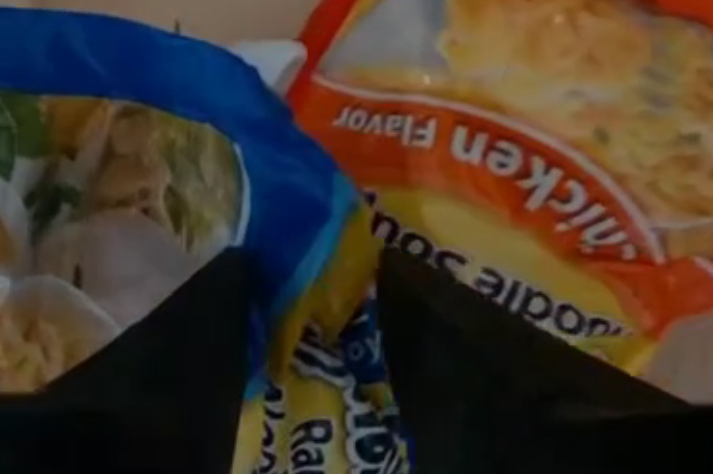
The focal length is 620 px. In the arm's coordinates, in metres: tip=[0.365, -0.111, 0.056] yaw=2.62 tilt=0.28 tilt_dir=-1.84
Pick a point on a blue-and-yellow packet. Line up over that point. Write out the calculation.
Blue-and-yellow packet: pixel (98, 189)
Where the gripper would land: (323, 283)
Offset right in the picture ≈ -0.037 m
Offset up in the picture ≈ 0.018 m
Picture right, in the arm's axes = (cos(yaw), sin(yaw)) = (cos(2.62), sin(2.62)) = (-0.867, 0.498)
Picture up, in the arm's axes = (-sin(yaw), cos(yaw)) = (-0.498, -0.867)
Move = offset right * picture right + offset up * picture up = -0.037 * (-0.867, 0.498) + 0.018 * (-0.498, -0.867) = (0.023, -0.034) m
New position = tip + move = (0.365, -0.111) + (0.023, -0.034) = (0.388, -0.145) m
Distance to move = sqrt(0.023^2 + (-0.034)^2) = 0.041 m
Lined up to begin with (within 0.02 m)? 0.041 >= 0.02, so no
